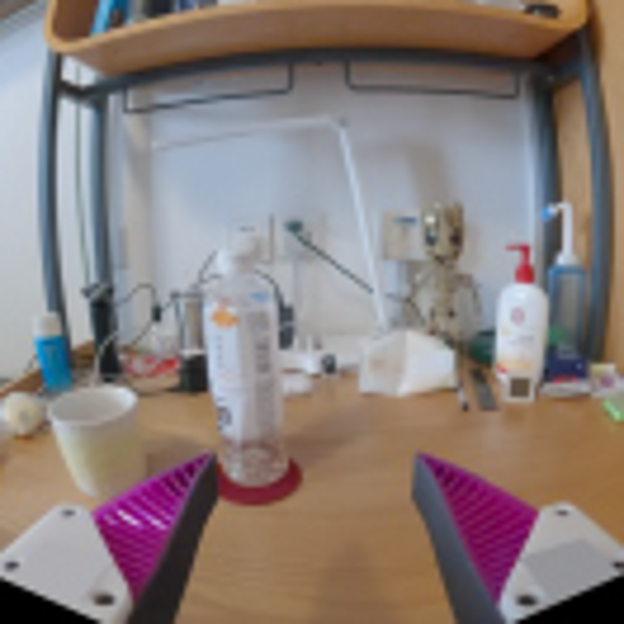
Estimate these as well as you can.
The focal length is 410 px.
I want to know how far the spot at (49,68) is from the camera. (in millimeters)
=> 470 millimeters
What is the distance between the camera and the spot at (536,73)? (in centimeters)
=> 51.5 centimeters
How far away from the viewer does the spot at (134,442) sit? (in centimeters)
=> 33.7 centimeters
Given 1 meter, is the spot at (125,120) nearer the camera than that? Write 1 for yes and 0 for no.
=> 1
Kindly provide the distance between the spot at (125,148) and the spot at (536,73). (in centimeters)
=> 76.4 centimeters
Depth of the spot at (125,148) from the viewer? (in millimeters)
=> 705 millimeters
